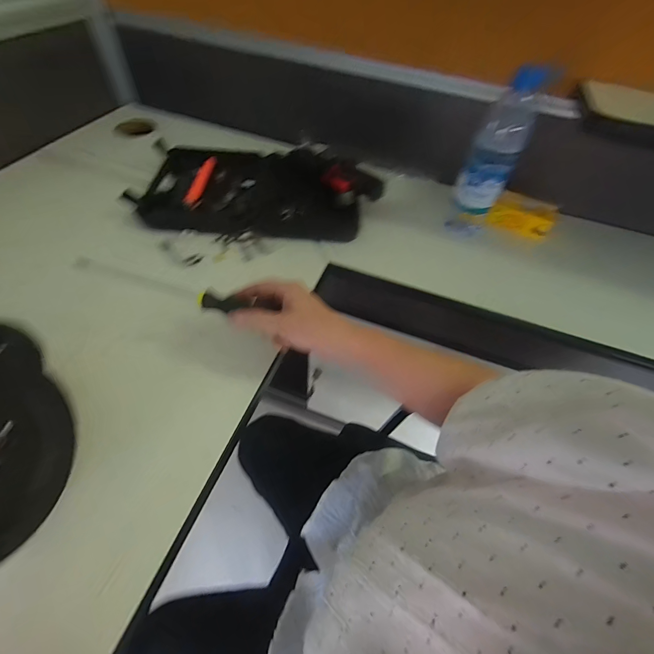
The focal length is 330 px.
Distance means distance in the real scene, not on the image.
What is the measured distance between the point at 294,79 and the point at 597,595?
28.42 inches

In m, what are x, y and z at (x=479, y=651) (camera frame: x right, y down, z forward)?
(0.077, 0.164, 0.169)

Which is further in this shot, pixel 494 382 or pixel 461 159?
pixel 461 159

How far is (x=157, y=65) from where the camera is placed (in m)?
0.674

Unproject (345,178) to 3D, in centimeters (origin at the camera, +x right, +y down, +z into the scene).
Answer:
(3.0, -23.9, 53.7)

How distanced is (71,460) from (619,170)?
84.4 centimetres

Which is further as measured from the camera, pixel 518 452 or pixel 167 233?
pixel 167 233

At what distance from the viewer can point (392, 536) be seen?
24.5 cm

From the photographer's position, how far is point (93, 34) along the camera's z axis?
2.137 feet

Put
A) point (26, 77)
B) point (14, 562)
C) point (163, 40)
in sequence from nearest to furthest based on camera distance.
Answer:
point (14, 562) < point (26, 77) < point (163, 40)

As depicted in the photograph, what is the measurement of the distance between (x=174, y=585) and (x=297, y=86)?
3.671ft

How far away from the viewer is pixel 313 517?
50.6 cm

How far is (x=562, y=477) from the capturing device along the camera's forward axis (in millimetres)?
181

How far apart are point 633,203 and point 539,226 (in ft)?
0.662

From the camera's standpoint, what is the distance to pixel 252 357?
17.38 inches

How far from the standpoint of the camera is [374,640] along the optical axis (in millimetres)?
210

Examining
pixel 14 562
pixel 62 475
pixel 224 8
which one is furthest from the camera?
pixel 224 8

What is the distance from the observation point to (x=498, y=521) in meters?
0.203

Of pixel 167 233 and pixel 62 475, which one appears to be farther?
pixel 167 233

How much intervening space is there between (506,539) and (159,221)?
0.549 meters

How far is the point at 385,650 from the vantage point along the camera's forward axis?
20.5cm

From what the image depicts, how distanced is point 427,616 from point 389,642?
0.110 ft

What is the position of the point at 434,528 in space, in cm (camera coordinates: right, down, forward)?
(7.4, 13.9, 23.1)
